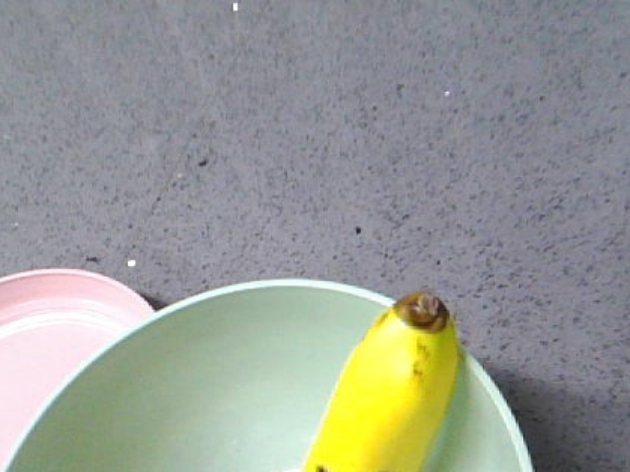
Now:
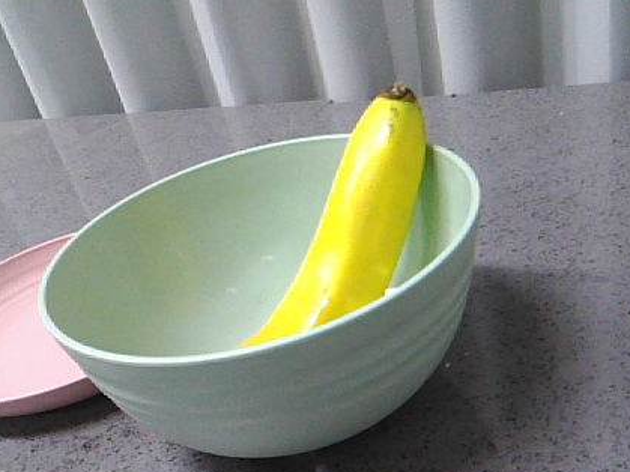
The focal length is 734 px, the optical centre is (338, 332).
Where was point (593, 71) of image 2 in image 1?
out of view
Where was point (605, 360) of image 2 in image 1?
out of view
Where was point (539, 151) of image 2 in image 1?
[565, 129]
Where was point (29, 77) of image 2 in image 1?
out of view
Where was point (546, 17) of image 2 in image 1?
out of view
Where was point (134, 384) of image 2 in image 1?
out of view
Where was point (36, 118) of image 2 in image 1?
out of view
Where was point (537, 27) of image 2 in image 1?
out of view
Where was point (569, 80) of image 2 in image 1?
out of view
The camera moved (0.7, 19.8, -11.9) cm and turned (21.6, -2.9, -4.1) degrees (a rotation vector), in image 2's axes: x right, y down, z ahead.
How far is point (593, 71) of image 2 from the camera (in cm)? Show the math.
In image 1: out of view, so can't triangulate
Depth by eye ≈ 65.7 cm
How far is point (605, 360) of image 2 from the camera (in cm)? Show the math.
In image 1: out of view, so can't triangulate
Depth by eye ≈ 35.3 cm
